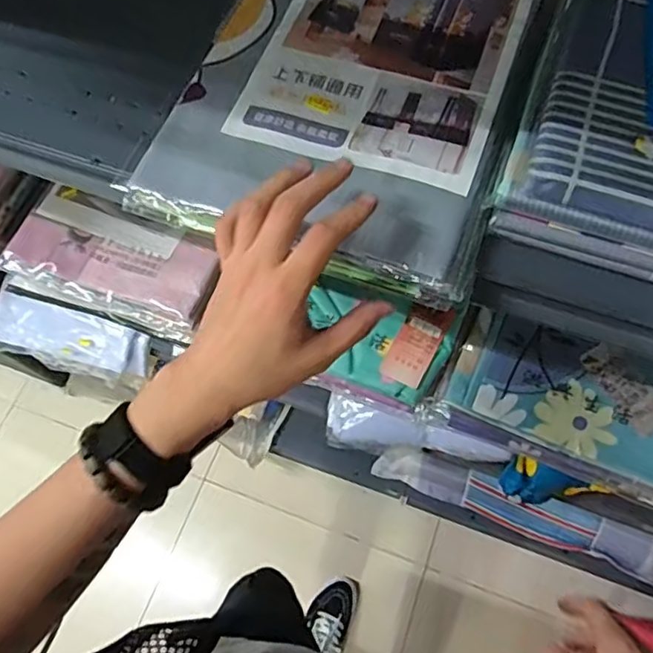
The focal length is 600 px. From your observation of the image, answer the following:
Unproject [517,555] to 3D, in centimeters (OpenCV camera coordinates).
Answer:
(43.6, 52.0, 137.2)

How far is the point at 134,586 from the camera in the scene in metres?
1.471

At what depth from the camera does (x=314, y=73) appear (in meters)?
0.499

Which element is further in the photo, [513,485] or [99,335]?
[99,335]

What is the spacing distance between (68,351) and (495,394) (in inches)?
33.27

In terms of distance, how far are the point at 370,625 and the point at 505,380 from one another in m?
0.950

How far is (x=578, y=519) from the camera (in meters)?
1.216

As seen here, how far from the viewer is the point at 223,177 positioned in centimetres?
47.6

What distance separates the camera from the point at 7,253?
795mm

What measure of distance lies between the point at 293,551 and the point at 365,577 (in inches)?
7.32

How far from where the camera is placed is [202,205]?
0.473m

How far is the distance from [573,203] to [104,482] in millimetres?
361

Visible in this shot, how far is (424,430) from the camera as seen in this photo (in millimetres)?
1026

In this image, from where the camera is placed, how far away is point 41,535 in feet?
1.279

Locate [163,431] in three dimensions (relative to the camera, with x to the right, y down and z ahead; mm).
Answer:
(-104, 67, 391)

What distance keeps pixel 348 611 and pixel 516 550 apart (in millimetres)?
406

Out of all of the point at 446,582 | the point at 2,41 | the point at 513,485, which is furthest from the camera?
the point at 446,582

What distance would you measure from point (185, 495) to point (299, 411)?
352 mm

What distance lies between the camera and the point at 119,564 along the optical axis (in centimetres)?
145.9

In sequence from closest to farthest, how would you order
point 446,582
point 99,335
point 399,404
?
point 399,404, point 99,335, point 446,582

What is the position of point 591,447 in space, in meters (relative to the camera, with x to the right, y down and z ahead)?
(0.299, 0.136, 0.668)

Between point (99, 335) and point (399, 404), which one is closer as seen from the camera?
point (399, 404)

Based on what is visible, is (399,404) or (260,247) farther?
(399,404)
